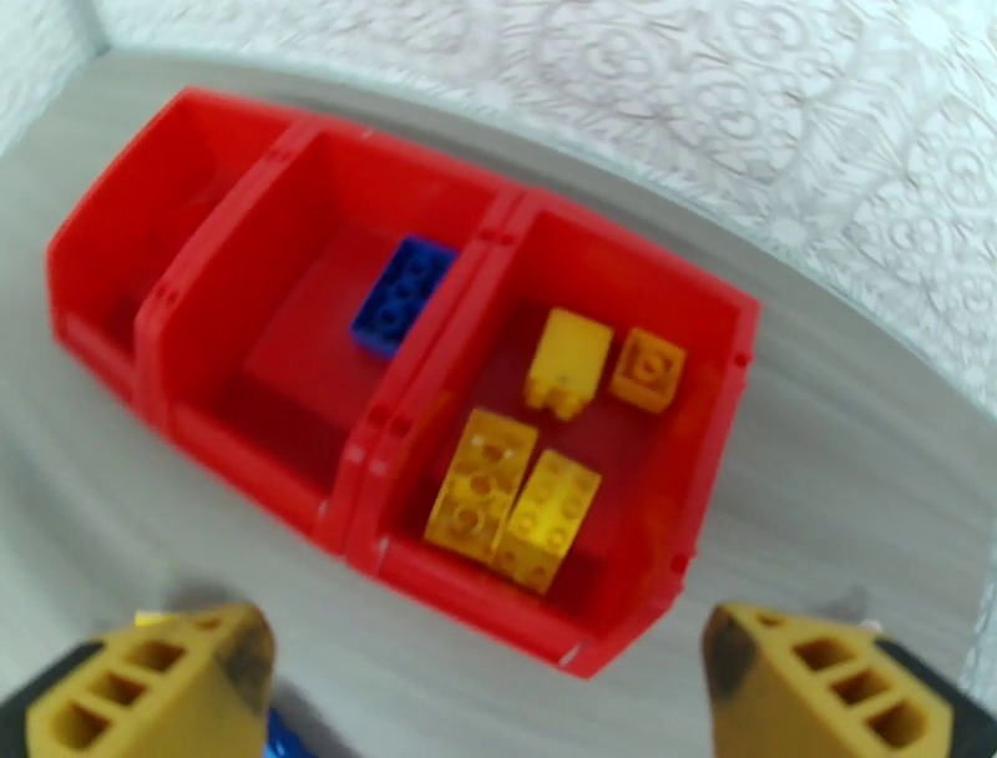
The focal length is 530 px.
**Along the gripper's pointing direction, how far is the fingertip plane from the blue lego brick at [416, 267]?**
I'd say 21.3 centimeters.

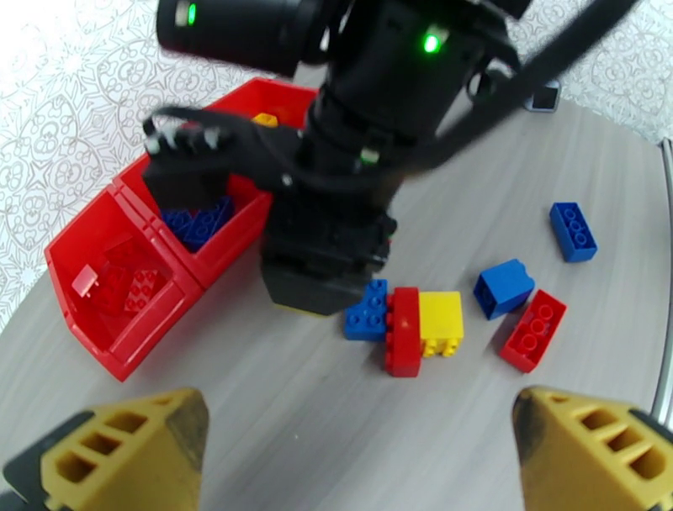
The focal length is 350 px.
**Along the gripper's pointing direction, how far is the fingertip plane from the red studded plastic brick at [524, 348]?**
I'd say 11.3 centimeters.

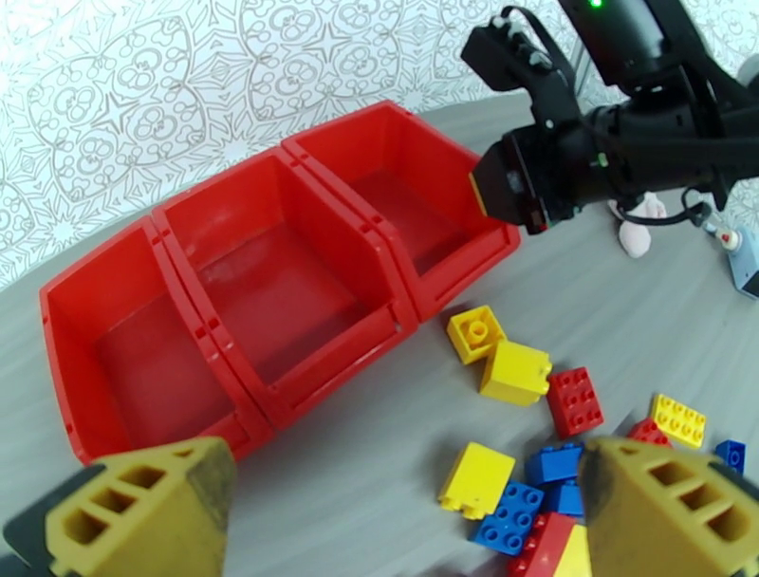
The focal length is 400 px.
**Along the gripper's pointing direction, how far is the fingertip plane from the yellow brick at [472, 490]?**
I'd say 6.7 centimeters.

